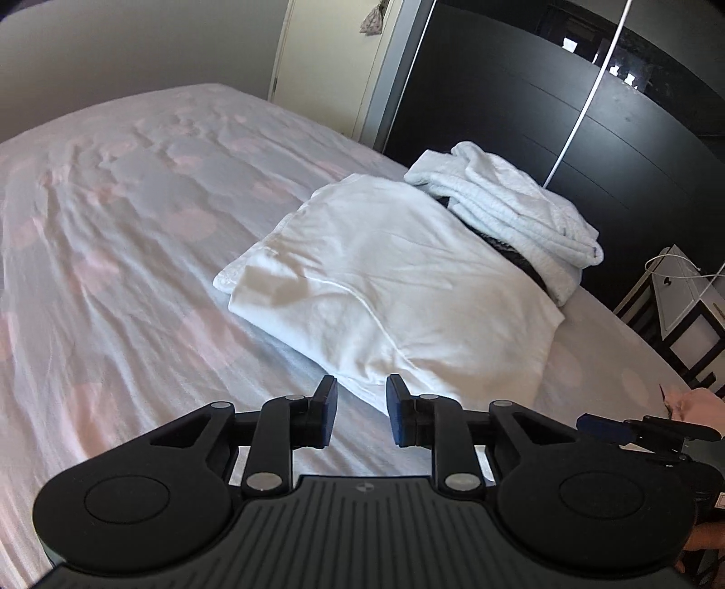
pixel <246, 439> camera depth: 9 cm
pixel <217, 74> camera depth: 147 cm
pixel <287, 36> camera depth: 155 cm
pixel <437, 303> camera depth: 30 cm
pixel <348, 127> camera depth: 168 cm
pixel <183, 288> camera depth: 32 cm
